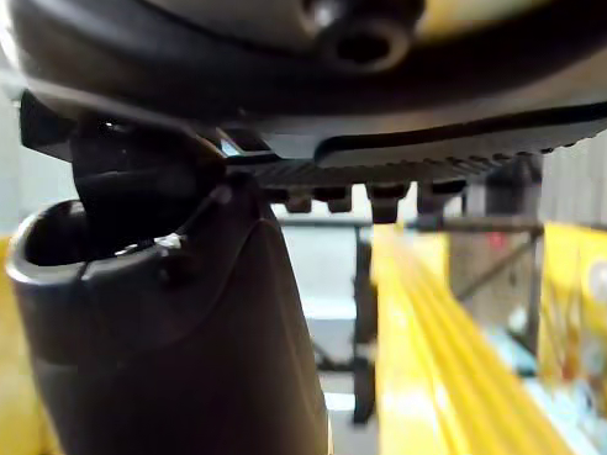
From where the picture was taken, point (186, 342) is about 5.9 centimetres away.
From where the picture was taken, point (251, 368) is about 6.6 centimetres away.
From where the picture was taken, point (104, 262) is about 5.8 centimetres away.
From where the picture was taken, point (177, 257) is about 5.7 centimetres away.
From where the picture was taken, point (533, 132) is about 6.5 centimetres away.
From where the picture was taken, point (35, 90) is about 6.4 centimetres away.
